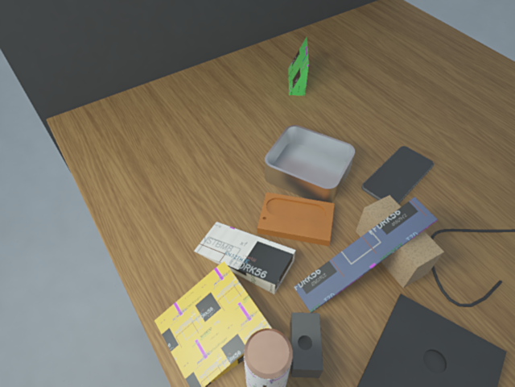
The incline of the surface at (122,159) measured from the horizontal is 0°.
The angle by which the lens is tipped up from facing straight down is 38°.
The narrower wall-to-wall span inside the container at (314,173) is 4.5 inches.
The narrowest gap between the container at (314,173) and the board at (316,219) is 0.2 inches.
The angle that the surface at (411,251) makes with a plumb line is 90°.
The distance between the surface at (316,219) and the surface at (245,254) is 5.5 inches.
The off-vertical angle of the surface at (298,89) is 0°.
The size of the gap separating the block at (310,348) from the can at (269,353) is 0.3 inches.
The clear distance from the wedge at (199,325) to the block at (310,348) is 1.1 inches.
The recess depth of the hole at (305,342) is 0.5 inches.
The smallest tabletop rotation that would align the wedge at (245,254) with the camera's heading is 60°.
